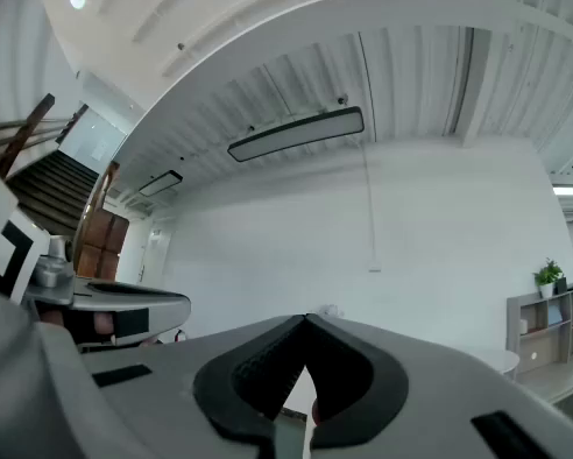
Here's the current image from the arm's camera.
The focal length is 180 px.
> What's the range from the camera to pixel (301, 385)?
A) 0.59 metres
B) 1.12 metres
B) 1.12 metres
> Of pixel (207, 193) and pixel (218, 110), which is a longer way from the camera?
A) pixel (207, 193)
B) pixel (218, 110)
A) pixel (207, 193)
> Checking: how far is pixel (176, 332) from my camera right now?
A) 2.87 metres
B) 1.95 metres
C) 6.21 metres
D) 4.22 metres
B) 1.95 metres
> So how much further back is pixel (266, 156) than pixel (283, 142), then?
A) 0.68 metres
B) 1.13 metres
A) 0.68 metres
> In this picture, how far from the camera is pixel (396, 75)?
A) 0.91 metres
B) 1.95 metres
A) 0.91 metres
> Tell me the distance between pixel (283, 142) and pixel (301, 385).
A) 3.00 metres
B) 1.95 metres
B) 1.95 metres
